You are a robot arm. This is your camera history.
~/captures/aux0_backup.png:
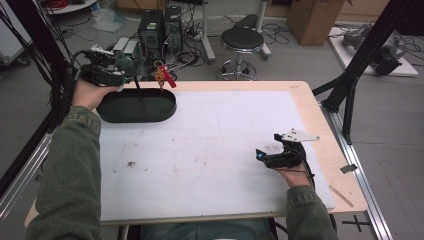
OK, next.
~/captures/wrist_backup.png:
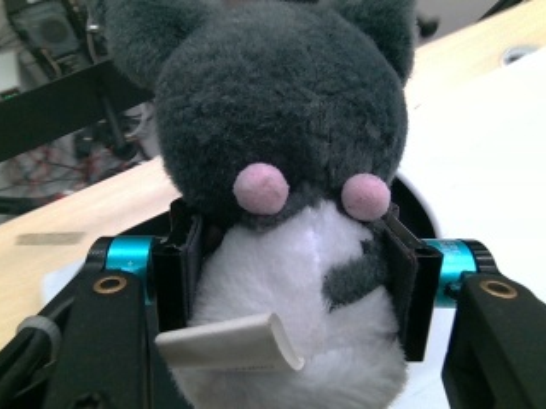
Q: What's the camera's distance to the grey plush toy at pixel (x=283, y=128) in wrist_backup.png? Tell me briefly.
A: 76 mm, roughly.
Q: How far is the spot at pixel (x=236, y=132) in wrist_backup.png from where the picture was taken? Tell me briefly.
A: The depth is 76 mm.
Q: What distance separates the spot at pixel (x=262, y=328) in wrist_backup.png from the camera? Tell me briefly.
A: 62 mm, roughly.
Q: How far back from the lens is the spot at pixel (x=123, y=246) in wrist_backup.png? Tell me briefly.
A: Depth: 82 mm.
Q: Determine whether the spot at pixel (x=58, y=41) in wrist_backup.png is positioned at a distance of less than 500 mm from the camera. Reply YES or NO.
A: NO.
